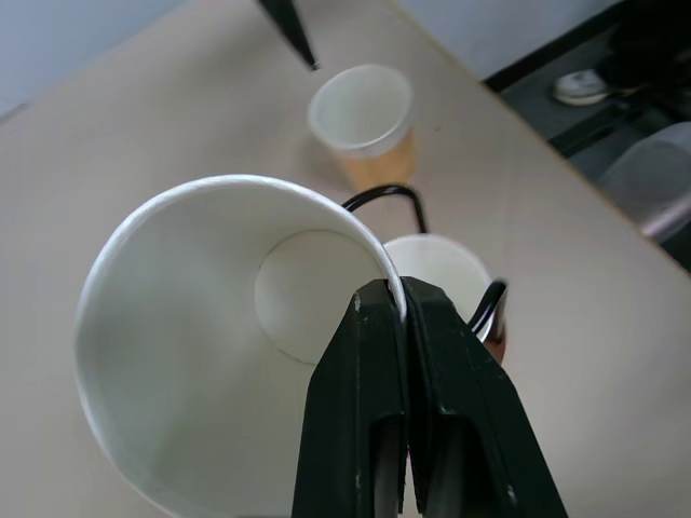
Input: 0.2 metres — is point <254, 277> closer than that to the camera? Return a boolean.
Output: true
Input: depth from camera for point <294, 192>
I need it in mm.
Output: The camera is separated from point <294, 192> by 79 millimetres.
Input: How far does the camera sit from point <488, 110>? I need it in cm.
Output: The depth of point <488, 110> is 36.7 centimetres.
